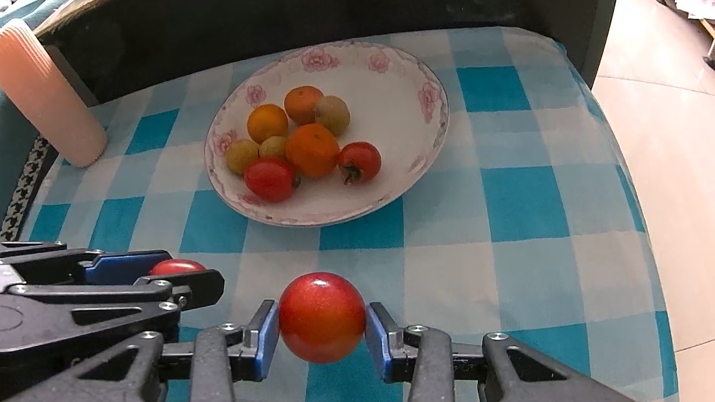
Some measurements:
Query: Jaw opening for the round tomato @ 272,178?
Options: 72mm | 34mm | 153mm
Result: 34mm
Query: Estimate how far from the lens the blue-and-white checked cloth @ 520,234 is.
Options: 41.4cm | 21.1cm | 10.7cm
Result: 21.1cm
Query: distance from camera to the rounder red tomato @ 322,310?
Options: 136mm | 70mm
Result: 136mm
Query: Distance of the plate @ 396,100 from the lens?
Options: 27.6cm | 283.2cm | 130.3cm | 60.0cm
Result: 27.6cm
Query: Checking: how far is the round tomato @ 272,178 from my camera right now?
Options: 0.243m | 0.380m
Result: 0.243m
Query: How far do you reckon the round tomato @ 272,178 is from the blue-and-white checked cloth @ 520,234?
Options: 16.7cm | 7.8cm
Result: 16.7cm
